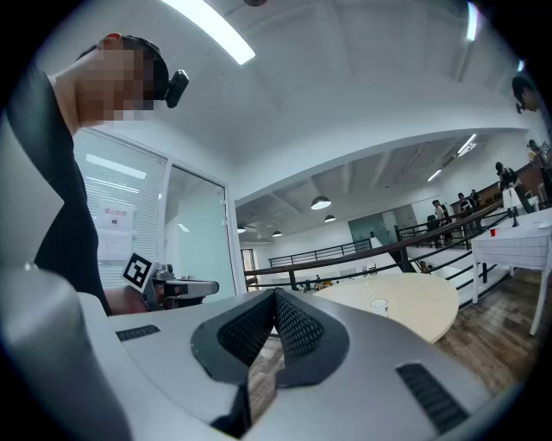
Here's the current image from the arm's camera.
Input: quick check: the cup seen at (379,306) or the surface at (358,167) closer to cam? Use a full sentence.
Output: When the cup seen at (379,306) and the surface at (358,167) are compared by distance to the camera, the closer is the cup seen at (379,306).
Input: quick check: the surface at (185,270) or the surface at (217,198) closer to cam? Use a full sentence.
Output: When the surface at (185,270) and the surface at (217,198) are compared by distance to the camera, the closer is the surface at (185,270).
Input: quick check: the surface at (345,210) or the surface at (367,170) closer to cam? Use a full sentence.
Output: When the surface at (345,210) and the surface at (367,170) are compared by distance to the camera, the closer is the surface at (367,170).
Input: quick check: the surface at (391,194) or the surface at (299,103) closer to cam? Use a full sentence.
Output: When the surface at (391,194) and the surface at (299,103) are compared by distance to the camera, the closer is the surface at (299,103).
